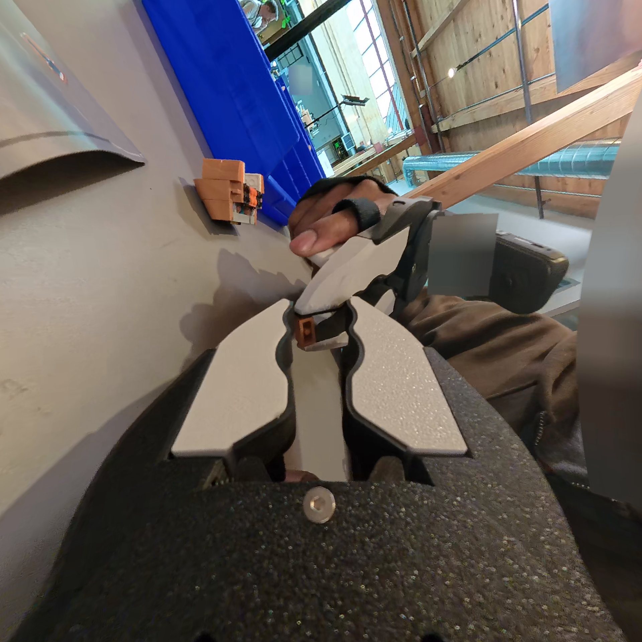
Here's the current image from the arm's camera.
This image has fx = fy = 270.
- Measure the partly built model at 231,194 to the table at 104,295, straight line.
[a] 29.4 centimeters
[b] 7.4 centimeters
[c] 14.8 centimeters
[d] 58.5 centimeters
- c
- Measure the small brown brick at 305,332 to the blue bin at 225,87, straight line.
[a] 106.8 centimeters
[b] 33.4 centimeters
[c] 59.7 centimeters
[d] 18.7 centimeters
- b
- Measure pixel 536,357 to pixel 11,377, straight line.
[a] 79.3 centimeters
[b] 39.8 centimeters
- b
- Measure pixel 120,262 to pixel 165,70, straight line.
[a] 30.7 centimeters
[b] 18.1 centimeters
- a
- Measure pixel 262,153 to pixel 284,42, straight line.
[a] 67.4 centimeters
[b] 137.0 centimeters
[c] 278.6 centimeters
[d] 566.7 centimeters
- b
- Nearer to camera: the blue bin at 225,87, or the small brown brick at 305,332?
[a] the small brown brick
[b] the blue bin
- a
